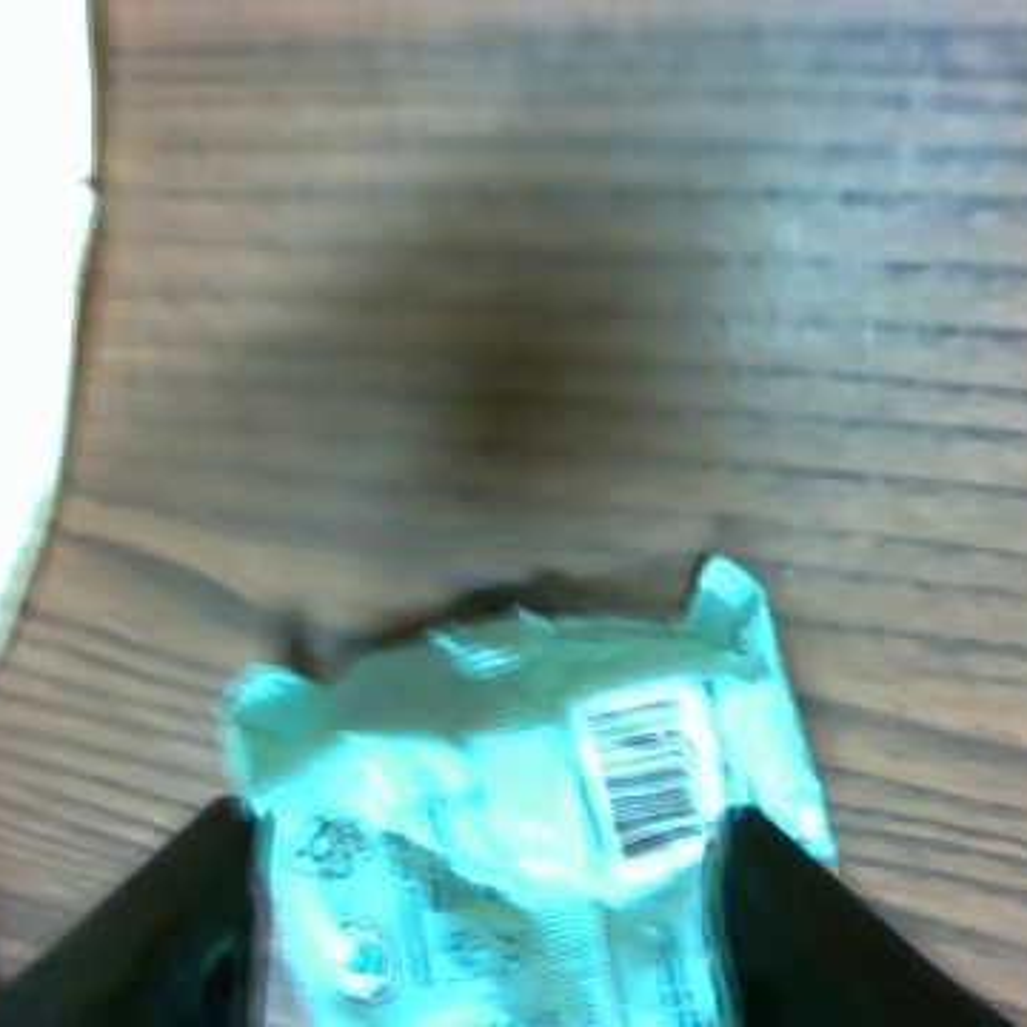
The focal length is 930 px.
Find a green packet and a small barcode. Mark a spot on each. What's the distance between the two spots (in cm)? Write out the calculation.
Green packet: pixel (497, 783), depth: about 10.6 cm
Small barcode: pixel (643, 743), depth: about 10.7 cm
Offset across the image: about 1.7 cm
Depth offset = 10.7 - 10.6 = 0.1 cm
Total distance = sqrt(offset across the image^2 + depth offset^2) = sqrt(1.7^2 + 0.1^2) = 1.7 cm
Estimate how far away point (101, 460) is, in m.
0.14
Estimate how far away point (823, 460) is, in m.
0.13
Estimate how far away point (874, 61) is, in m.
0.12
